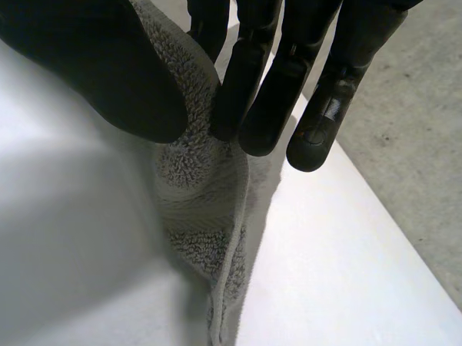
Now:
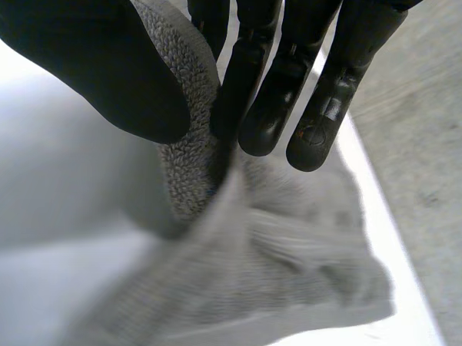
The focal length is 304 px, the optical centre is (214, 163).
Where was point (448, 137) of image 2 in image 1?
[384, 78]
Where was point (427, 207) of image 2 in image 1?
[382, 147]
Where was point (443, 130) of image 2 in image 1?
[378, 72]
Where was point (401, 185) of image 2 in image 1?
[355, 133]
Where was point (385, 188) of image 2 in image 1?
[342, 140]
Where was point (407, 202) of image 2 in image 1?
[364, 147]
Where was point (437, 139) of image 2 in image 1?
[374, 82]
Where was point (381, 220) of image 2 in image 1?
[345, 170]
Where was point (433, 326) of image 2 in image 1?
[414, 254]
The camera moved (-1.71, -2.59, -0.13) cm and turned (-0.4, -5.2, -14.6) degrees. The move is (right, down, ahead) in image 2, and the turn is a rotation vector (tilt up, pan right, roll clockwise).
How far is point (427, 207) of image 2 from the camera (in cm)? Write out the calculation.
Same point in image 1: (382, 147)
Lens distortion: small
Corrected for the turn = (382, 147) rotated by (0.4, 5.2, 14.6) degrees = (419, 193)
Parallax in y = 193 - 207 = -14 px
Pixels from centre = 193 - 163 = 30 px
Depth = (focal length · move down - pixels from centre · move ahead) / parallax = (304 · (-2.59) - 30 · (-0.13)) / (-14) = (-787.36 - (-3.9)) / (-14) = -783.46 / (-14) = 56.0 cm
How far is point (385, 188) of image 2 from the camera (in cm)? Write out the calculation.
Same point in image 1: (342, 140)
Lens distortion: small
Corrected for the turn = (342, 140) rotated by (0.4, 5.2, 14.6) degrees = (378, 175)
Parallax in y = 175 - 188 = -13 px
Pixels from centre = 175 - 163 = 12 px
Depth = (focal length · move down - pixels from centre · move ahead) / parallax = (304 · (-2.59) - 12 · (-0.13)) / (-13) = (-787.36 - (-1.56)) / (-13) = -785.8 / (-13) = 60.4 cm
